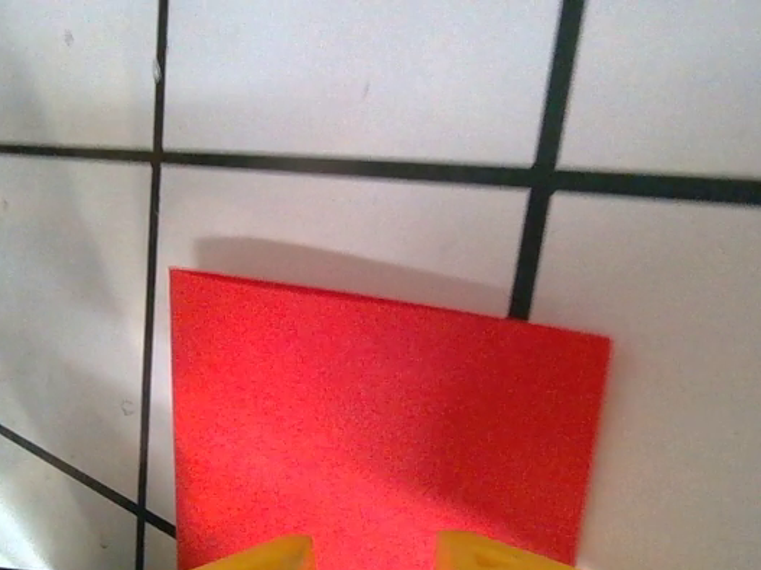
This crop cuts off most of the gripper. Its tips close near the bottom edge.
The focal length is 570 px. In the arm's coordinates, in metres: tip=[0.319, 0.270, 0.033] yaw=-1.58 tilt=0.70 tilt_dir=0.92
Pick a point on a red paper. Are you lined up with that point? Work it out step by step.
Red paper: pixel (363, 424)
Going straight down, the gripper lands at: (434, 521)
Gap right in the picture ~ -0.015 m
Gap up in the picture ~ 0.018 m
Picture right, in the arm's axes = (cos(yaw), sin(yaw)) = (cos(-1.58), sin(-1.58)) = (-0.009, -1.000)
Picture up, in the arm's axes = (-sin(yaw), cos(yaw)) = (1.000, -0.009)
Move = gap right * picture right + gap up * picture up = -0.015 * (-0.009, -1.000) + 0.018 * (1.000, -0.009) = (0.018, 0.015) m
Target = tip + move = (0.319, 0.270) + (0.018, 0.015) = (0.337, 0.285) m
Length of the move = sqrt(0.018**2 + 0.015**2) = 0.023 m
Lined up (within 0.02 m)? 0.023 >= 0.02, so no
